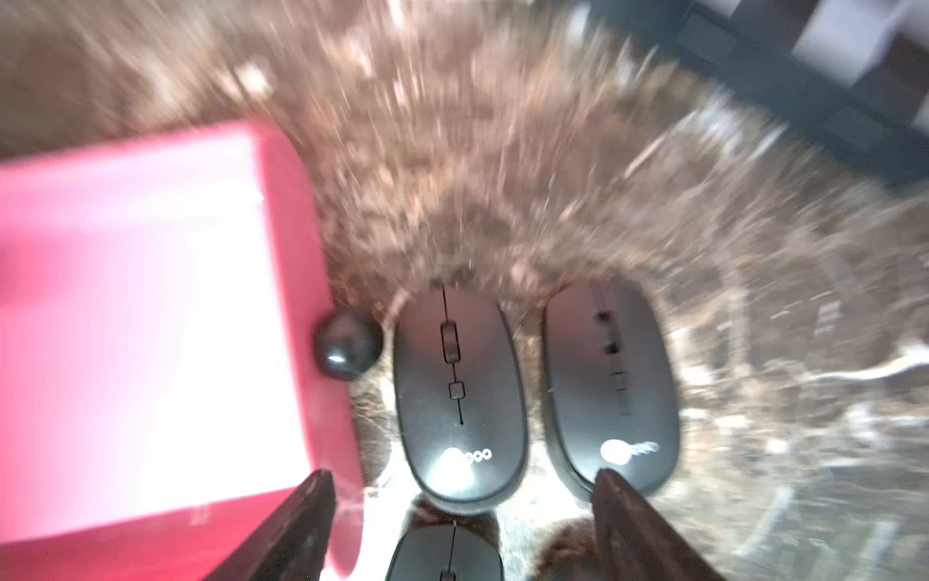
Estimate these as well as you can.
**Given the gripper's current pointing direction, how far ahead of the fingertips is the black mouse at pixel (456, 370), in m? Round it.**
0.05

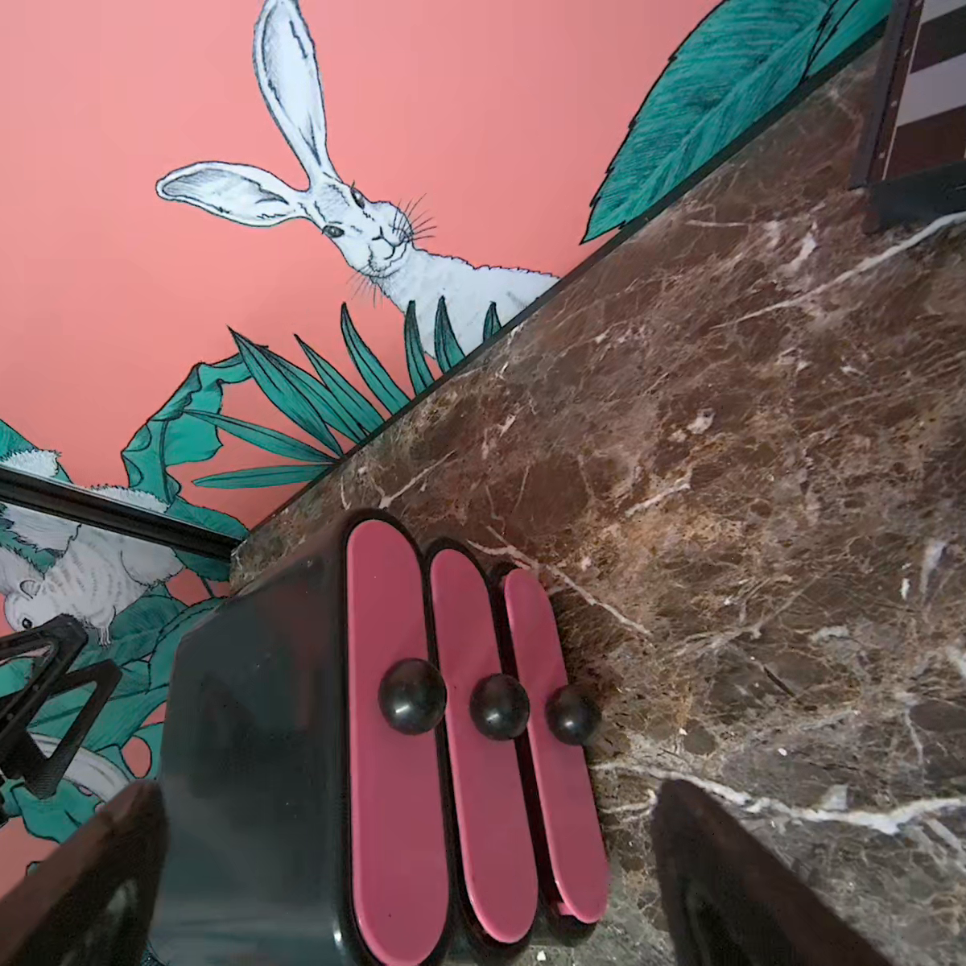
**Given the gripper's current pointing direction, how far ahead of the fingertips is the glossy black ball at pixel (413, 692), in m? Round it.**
0.11

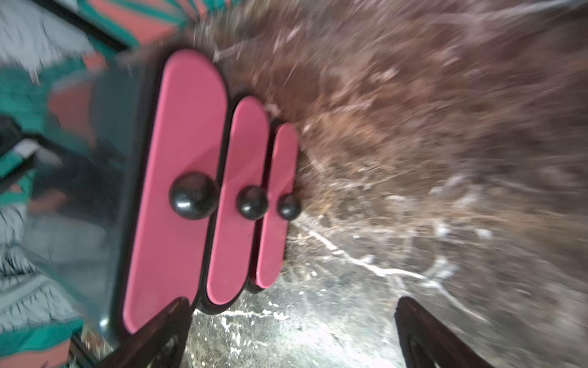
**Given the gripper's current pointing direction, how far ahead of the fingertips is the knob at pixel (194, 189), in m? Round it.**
0.05

